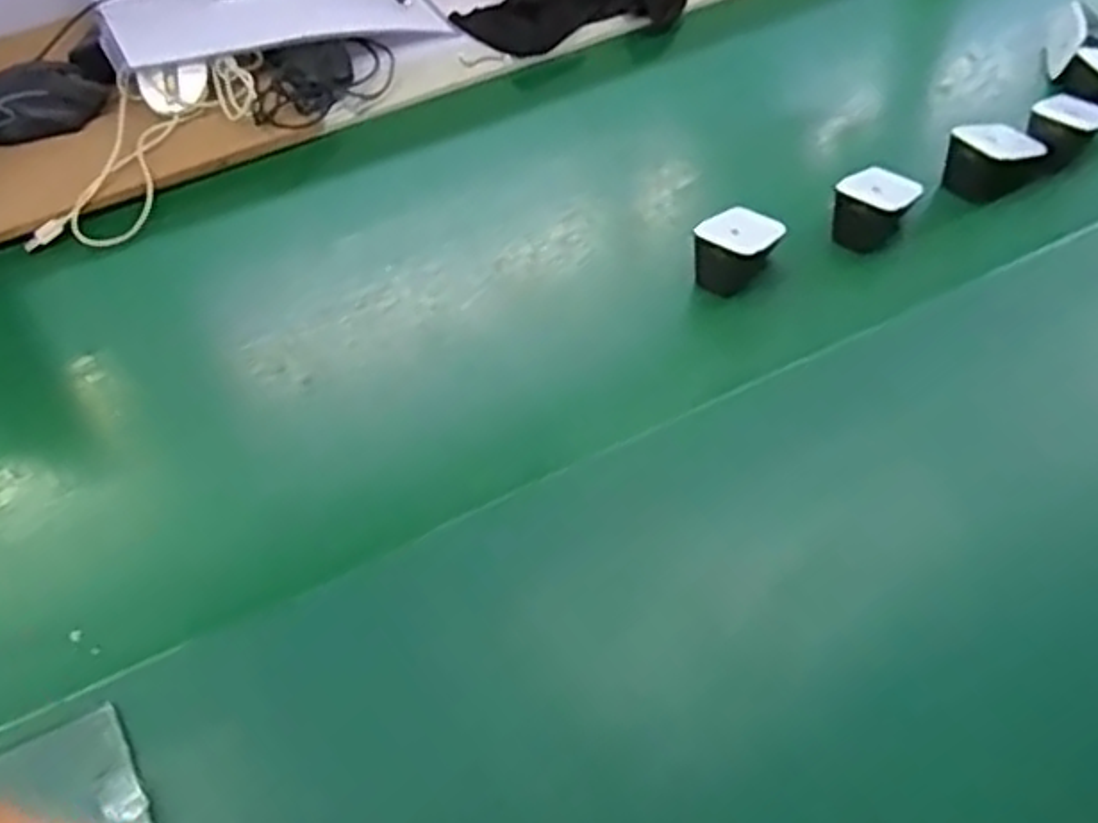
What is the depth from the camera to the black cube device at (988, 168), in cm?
73.0
